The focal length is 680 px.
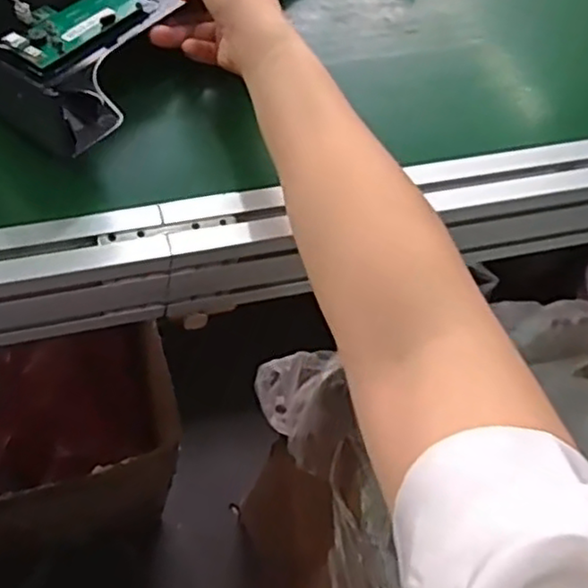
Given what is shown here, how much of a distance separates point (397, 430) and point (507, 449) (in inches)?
1.99

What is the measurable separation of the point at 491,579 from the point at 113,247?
0.273 m

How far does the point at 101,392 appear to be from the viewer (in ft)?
3.149

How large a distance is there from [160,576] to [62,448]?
294 mm

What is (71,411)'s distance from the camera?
937 mm

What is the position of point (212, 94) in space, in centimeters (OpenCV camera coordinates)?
(-6.4, -15.5, 51.1)

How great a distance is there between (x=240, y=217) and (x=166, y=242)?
53mm

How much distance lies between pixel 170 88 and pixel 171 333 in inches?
26.92

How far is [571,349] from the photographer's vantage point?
0.802 meters

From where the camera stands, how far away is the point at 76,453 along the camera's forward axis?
2.999 feet

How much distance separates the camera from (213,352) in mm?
1125

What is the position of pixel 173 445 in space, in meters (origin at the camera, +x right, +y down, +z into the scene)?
(-0.144, 0.170, 0.795)

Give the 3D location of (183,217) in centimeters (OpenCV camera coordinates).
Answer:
(-7.2, -5.0, 42.9)

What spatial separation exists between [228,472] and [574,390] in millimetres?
552

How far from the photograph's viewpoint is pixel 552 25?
5.297 ft

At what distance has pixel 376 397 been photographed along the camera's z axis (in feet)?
1.041

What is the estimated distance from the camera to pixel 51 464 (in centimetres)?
90.6

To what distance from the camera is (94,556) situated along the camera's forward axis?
105.3cm
